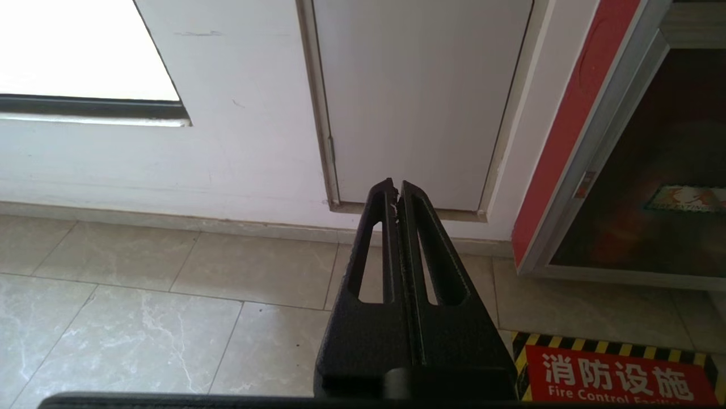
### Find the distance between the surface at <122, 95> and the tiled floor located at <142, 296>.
0.72 m.

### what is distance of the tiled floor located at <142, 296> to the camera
1.36 m.

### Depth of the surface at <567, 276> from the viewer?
1.16 m.

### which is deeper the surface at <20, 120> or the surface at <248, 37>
The surface at <20, 120>.

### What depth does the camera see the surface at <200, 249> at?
1.49 m.

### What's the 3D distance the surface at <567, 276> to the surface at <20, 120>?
1.89 m.

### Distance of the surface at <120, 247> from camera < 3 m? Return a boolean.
True

